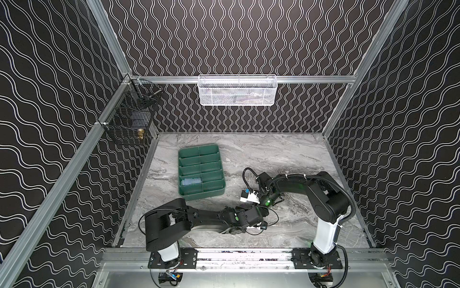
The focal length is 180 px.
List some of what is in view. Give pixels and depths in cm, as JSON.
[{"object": "green compartment tray", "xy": [204, 161], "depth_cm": 102.4}, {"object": "blue orange striped sock", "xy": [189, 180], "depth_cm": 94.7}, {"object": "small brass object", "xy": [140, 131], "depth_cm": 83.1}, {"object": "white wire basket", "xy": [241, 90], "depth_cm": 104.0}, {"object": "black wire basket", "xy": [130, 117], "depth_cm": 93.9}, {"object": "aluminium front rail", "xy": [221, 261], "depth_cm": 76.7}]
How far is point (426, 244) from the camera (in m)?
0.598
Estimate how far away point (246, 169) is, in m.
0.870
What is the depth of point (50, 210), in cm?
50.7
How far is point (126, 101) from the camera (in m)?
0.949
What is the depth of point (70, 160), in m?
0.599
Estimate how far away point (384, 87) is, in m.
0.783
